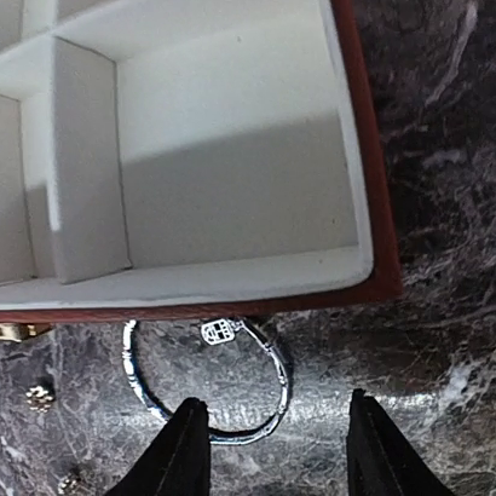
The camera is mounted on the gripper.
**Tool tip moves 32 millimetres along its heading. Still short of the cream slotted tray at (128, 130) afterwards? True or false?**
true

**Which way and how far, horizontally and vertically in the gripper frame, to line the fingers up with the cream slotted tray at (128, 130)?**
The alignment correction needed for the cream slotted tray at (128, 130) in the end effector's frame is 54 millimetres left and 51 millimetres up.

